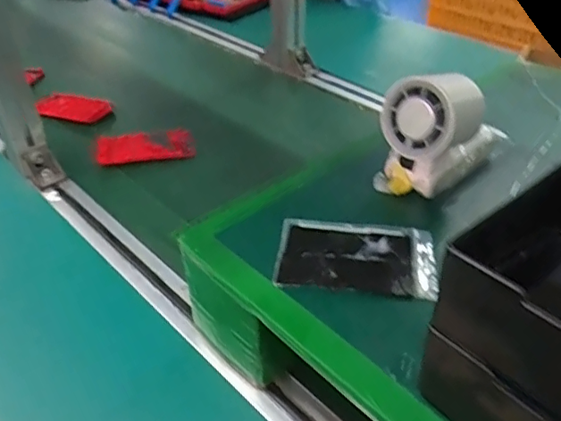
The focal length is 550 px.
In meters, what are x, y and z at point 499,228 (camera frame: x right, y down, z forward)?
(0.109, 0.009, 0.272)

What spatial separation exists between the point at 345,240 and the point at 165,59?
804 mm

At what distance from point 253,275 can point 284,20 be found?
573mm

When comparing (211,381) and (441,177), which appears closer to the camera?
(441,177)

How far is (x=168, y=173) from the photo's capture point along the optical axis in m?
0.696

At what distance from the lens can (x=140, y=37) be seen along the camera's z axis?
3.642ft

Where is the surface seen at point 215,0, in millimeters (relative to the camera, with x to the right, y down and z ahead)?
(-132, -430, 1121)

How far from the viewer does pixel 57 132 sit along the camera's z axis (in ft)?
2.505

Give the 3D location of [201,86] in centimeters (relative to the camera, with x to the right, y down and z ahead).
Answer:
(-15.6, -24.5, 108.6)

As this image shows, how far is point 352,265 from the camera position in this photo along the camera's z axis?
15.22 inches

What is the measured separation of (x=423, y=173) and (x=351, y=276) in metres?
0.116

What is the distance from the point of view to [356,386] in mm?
311

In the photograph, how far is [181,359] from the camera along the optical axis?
2.851 feet

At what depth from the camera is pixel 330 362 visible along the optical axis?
32.0 centimetres

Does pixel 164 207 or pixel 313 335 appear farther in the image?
pixel 164 207

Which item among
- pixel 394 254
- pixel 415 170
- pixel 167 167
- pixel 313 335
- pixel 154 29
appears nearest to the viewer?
pixel 313 335

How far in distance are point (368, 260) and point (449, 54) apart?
0.922 metres

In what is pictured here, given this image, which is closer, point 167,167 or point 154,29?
point 167,167

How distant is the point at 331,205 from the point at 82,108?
51.3 centimetres

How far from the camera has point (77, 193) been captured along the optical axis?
0.652m

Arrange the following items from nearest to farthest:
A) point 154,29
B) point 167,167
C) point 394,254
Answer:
point 394,254, point 167,167, point 154,29

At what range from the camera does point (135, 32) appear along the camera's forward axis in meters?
1.120

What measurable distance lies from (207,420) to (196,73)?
64.1 cm
